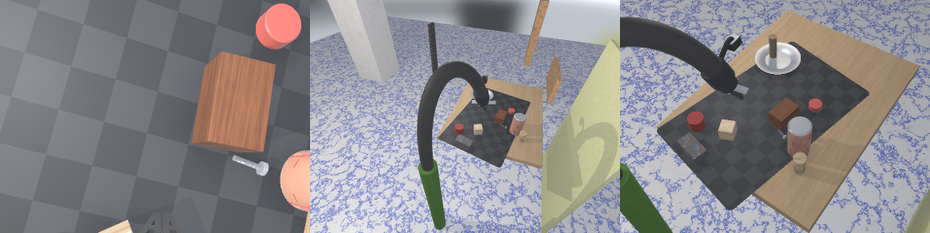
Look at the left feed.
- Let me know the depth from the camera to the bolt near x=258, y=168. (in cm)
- 28.4 centimetres
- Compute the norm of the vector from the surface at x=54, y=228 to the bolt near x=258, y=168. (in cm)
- 21.3 centimetres
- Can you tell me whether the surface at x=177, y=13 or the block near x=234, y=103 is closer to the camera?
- the block near x=234, y=103
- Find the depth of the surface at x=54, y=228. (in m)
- 0.251 metres
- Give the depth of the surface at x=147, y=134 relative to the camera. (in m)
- 0.279 metres
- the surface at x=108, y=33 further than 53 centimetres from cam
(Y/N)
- N
